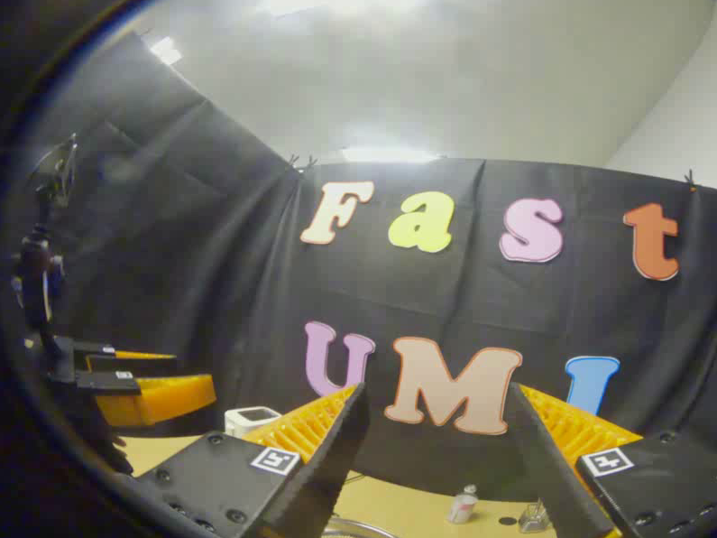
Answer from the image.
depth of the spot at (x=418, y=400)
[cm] roughly 72.7cm
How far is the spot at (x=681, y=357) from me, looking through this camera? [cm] roughly 35.7cm
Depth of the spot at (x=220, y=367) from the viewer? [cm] roughly 96.6cm
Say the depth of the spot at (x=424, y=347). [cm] roughly 76.3cm
